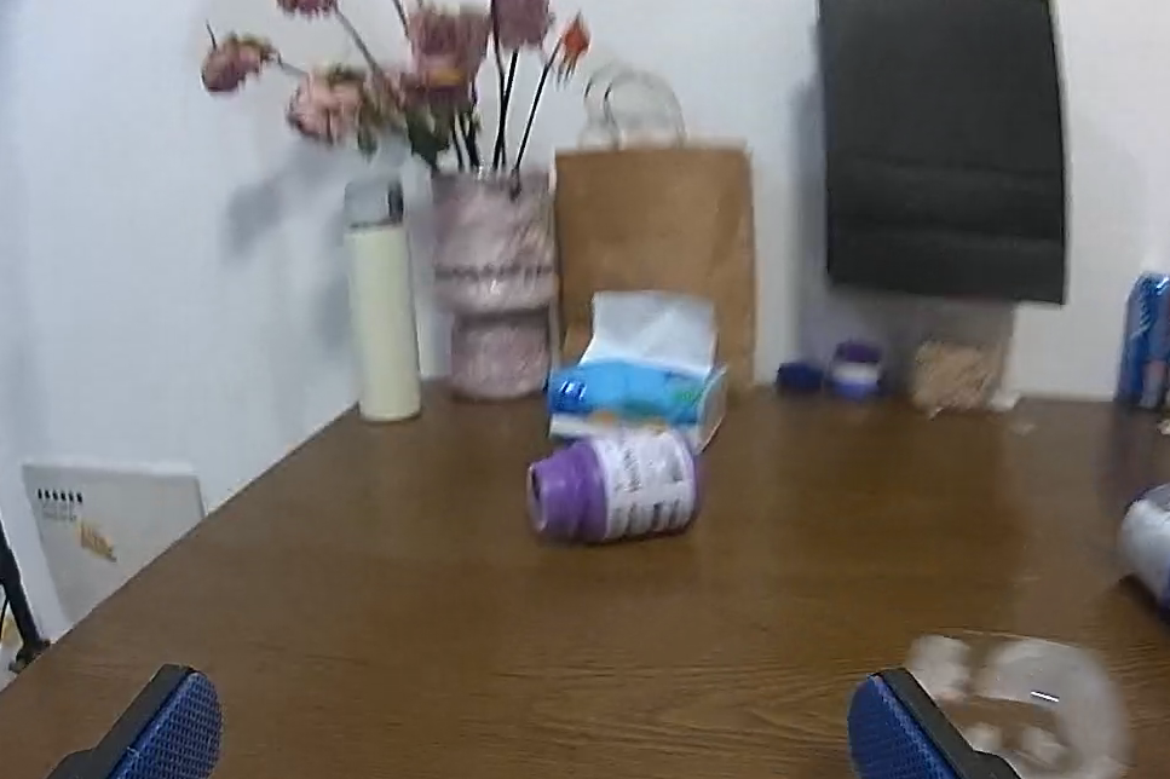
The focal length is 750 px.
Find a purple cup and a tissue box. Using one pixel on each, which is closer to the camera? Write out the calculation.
Purple cup: at (617, 488), depth ≈ 43.2 cm
Tissue box: at (641, 388), depth ≈ 60.4 cm
Comparison: 43.2 < 60.4
Closer to the camera: purple cup
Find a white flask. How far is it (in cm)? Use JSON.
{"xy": [384, 316], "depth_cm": 69.0}
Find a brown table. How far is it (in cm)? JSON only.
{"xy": [442, 727], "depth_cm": 30.2}
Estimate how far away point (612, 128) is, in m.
0.76
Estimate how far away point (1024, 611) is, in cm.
34.5
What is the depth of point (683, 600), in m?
0.39
